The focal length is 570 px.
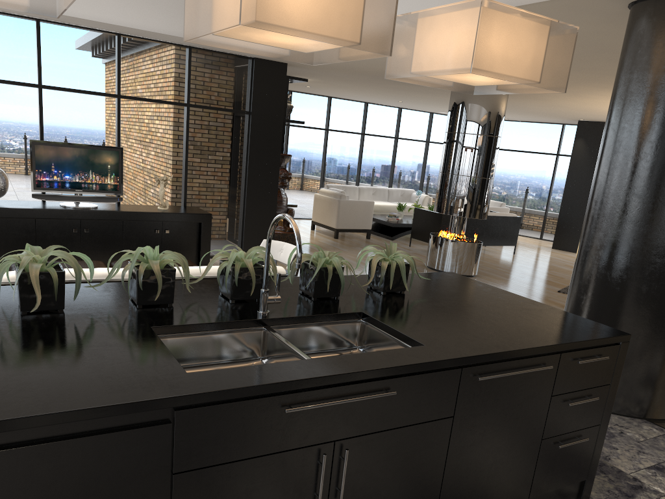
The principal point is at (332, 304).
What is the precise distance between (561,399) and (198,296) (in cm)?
159

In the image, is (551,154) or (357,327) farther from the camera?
(551,154)

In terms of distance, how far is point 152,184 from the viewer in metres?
7.52

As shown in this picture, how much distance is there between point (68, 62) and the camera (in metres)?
6.65

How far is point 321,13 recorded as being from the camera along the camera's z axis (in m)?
1.75

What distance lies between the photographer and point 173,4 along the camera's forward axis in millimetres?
6450

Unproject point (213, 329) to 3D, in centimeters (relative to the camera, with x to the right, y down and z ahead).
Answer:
(-44, 9, 212)

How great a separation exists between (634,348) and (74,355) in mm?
3338

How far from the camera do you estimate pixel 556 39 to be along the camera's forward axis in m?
2.27

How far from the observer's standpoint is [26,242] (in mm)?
6331

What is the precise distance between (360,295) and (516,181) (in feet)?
41.9

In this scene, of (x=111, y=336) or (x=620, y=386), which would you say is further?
(x=620, y=386)

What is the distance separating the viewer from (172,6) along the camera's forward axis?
6.45m

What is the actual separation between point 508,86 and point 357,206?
27.6 ft

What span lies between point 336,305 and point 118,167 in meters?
5.26

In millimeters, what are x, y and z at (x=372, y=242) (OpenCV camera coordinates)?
(771, -1205, 11072)

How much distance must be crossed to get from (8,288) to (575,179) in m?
12.2

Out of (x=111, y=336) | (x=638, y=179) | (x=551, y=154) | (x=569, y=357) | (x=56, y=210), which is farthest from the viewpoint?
(x=551, y=154)

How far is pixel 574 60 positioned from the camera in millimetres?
5444

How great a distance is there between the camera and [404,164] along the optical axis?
14329mm

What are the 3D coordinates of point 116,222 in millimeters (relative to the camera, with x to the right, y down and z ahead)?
(-2544, -965, 6754)

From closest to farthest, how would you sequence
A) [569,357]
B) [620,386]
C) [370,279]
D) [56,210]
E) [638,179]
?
[569,357] → [370,279] → [638,179] → [620,386] → [56,210]

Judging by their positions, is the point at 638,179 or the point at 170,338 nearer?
the point at 170,338
